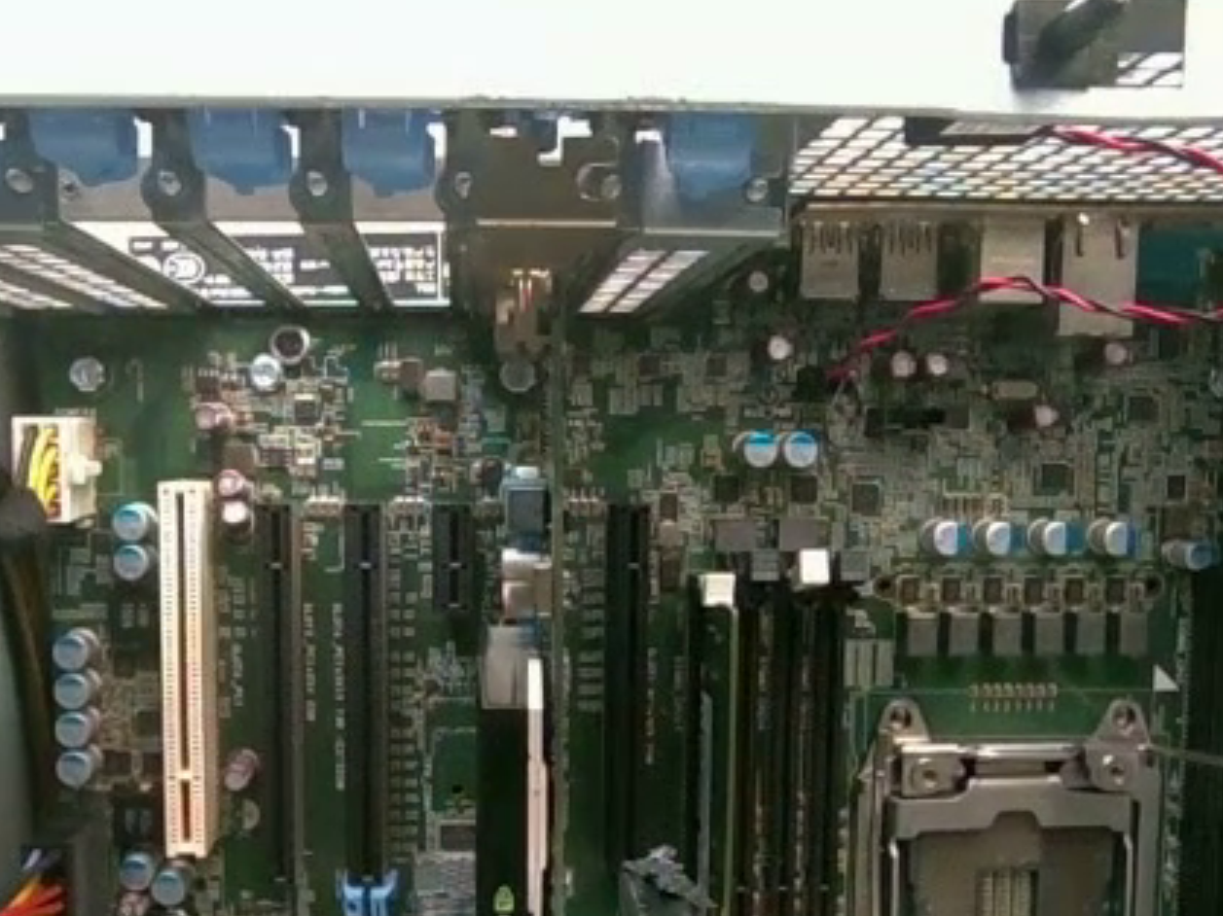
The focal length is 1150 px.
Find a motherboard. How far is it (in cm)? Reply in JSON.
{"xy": [445, 631], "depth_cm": 27.4}
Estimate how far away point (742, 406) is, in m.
0.272
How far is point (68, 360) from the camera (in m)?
0.266
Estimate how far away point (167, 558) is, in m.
0.257
